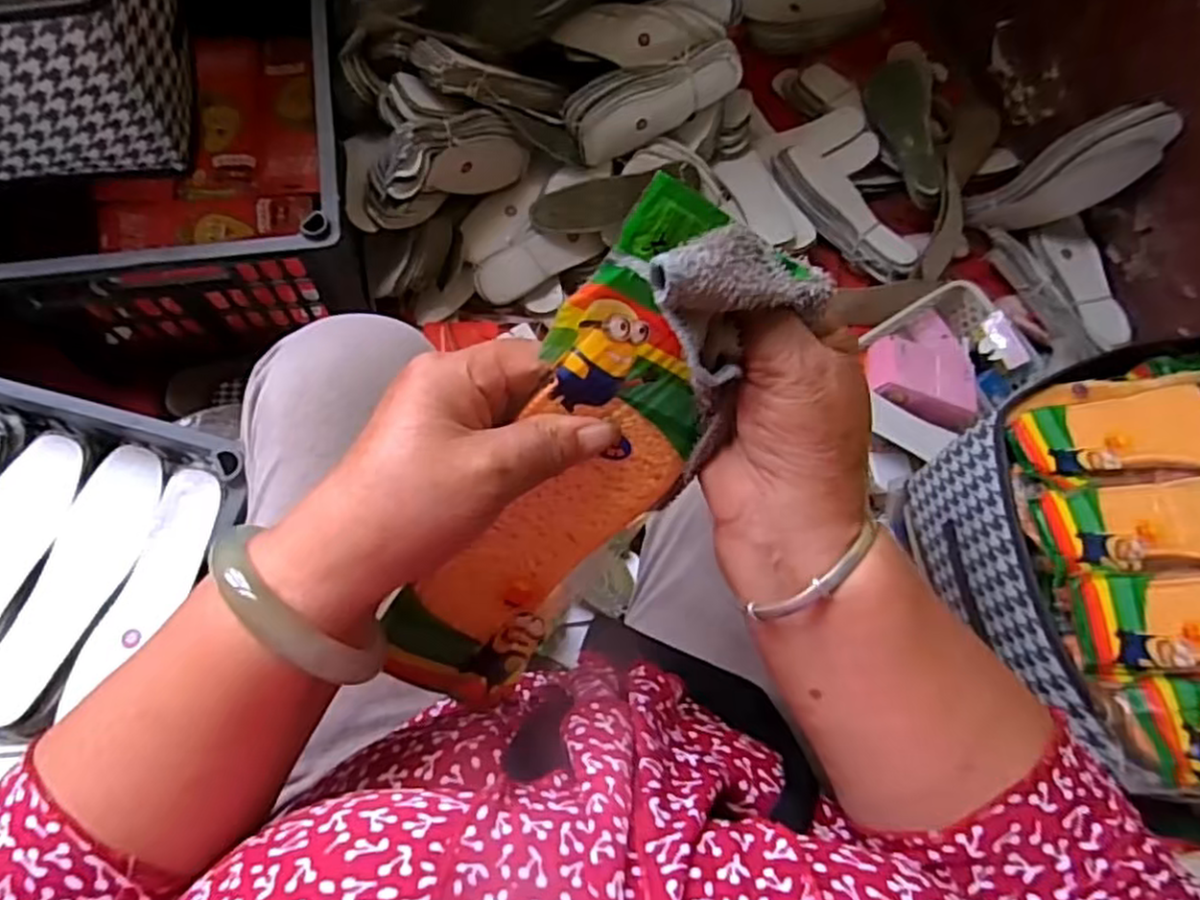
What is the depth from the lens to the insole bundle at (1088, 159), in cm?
92.3
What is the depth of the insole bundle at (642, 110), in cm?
91.5
